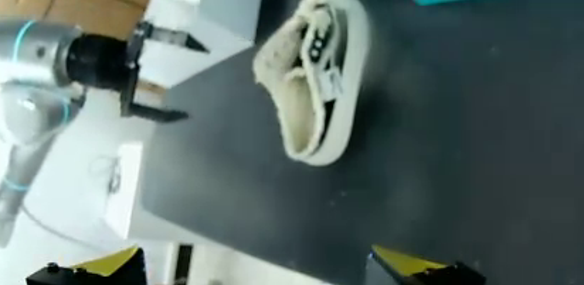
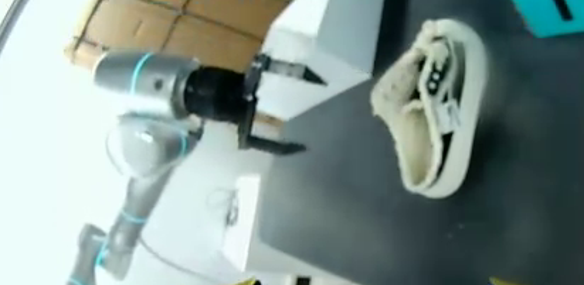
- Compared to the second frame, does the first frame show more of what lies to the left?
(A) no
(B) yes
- (A)
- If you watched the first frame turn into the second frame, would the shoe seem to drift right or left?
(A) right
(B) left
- (A)
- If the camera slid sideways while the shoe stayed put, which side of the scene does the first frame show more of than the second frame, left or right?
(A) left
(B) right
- (B)
